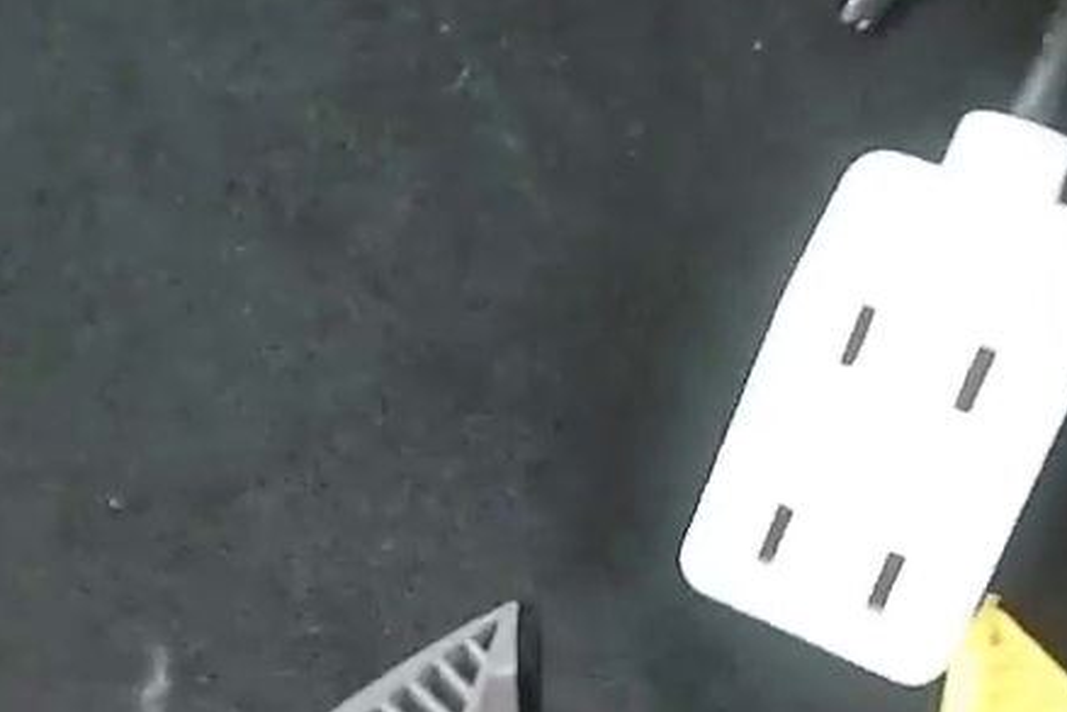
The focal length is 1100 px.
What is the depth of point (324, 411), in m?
0.14
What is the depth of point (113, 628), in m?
0.15
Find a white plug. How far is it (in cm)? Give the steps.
Position in the image: (919, 363)
Edge pixels: (798, 634), (1029, 123)
Apparent span = sqrt((1029 - 798)^2 + (634 - 123)^2) = 561 px
True span: about 5.6 cm
Depth = focal length * true span / apparent span = 1100 * 5.6 / 561 = 11.0 cm
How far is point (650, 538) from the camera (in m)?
0.14
